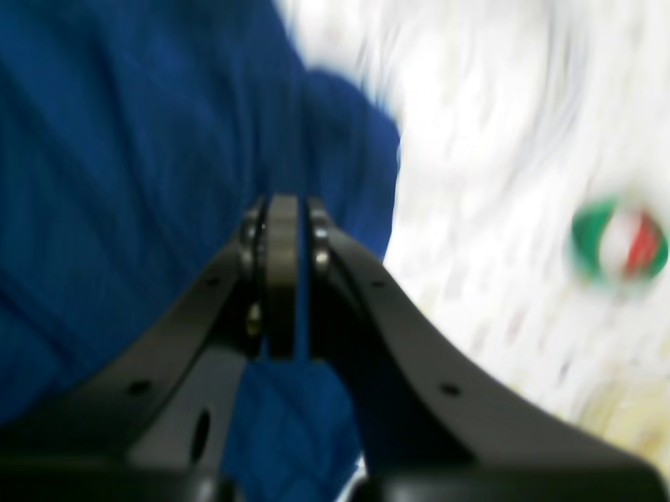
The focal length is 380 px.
Prompt: how far is it the spot at (x=285, y=86) to the spot at (x=633, y=249)
Measure in meters. Leave out the unit.
Response: 0.221

Prompt: For the log: distance between the spot at (x=382, y=74) and the spot at (x=343, y=261)? Measure in meters. Leave out the unit.
Response: 0.171

Prompt: Checking: how far is the spot at (x=343, y=261) from my camera right now? Measure in meters. Leave out the unit.
Response: 0.089

Prompt: From this vantage point, how far off is the spot at (x=444, y=327)? Measure in meters. Leave out the unit.
Response: 0.234

Prompt: I need to know which of the spot at (x=574, y=36) and the spot at (x=45, y=21) is farther from the camera.
Response: spot at (x=574, y=36)

